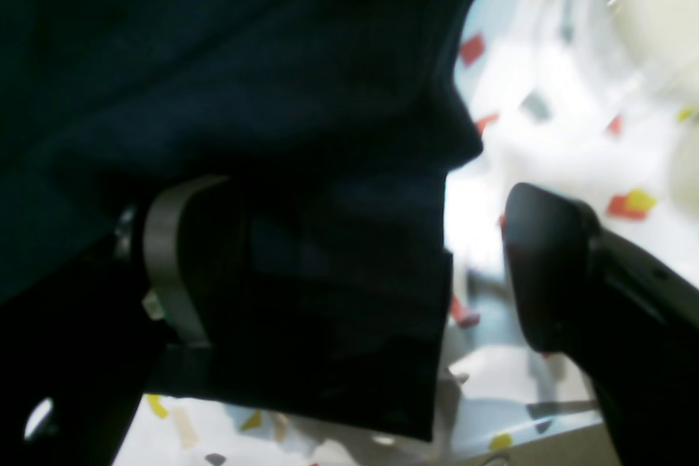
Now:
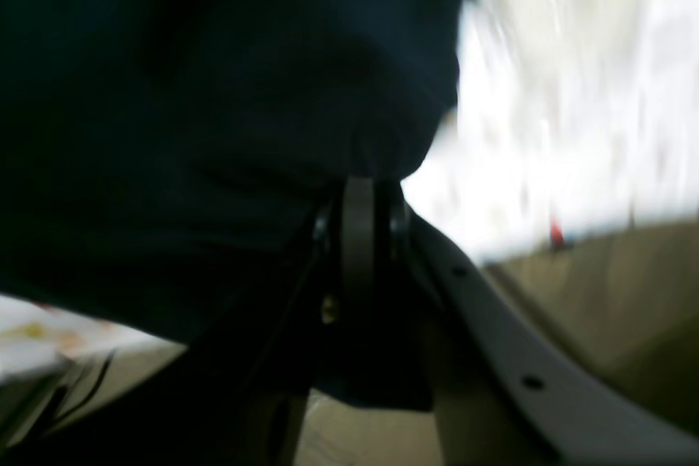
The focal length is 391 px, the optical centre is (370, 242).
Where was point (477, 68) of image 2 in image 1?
[563, 59]
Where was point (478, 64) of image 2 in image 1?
[564, 51]
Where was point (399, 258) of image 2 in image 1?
on the gripper
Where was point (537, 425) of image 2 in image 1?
on the gripper
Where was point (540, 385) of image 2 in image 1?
on the gripper
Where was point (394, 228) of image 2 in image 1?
on the gripper
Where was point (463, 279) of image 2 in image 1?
on the gripper
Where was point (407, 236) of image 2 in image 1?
on the gripper
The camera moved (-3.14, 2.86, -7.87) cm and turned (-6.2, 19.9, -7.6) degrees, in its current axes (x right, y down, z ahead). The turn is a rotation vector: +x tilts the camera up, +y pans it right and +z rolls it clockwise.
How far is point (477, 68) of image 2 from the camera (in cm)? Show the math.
In image 1: (563, 59)
Lens distortion: small
With the camera's turn undone = (563, 59) rotated by (6.2, -19.9, 7.6) degrees = (442, 46)
Parallax in x = 442 − 477 = -35 px
Pixels from centre = 442 − 370 = 72 px
Depth = (focal length × move right − pixels from centre × move ahead) ÷ parallax = (391 × (-3.14) − 72 × (-7.87)) ÷ (-35) = (-1227.74 − (-566.64)) ÷ (-35) = -661.1 ÷ (-35) = 18.9 cm
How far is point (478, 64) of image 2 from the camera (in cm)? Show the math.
In image 1: (564, 51)
Lens distortion: small
With the camera's turn undone = (564, 51) rotated by (6.2, -19.9, 7.6) degrees = (444, 38)
Parallax in x = 444 − 478 = -34 px
Pixels from centre = 444 − 370 = 74 px
Depth = (focal length × move right − pixels from centre × move ahead) ÷ parallax = (391 × (-3.14) − 74 × (-7.87)) ÷ (-34) = (-1227.74 − (-582.38)) ÷ (-34) = -645.36 ÷ (-34) = 19.0 cm
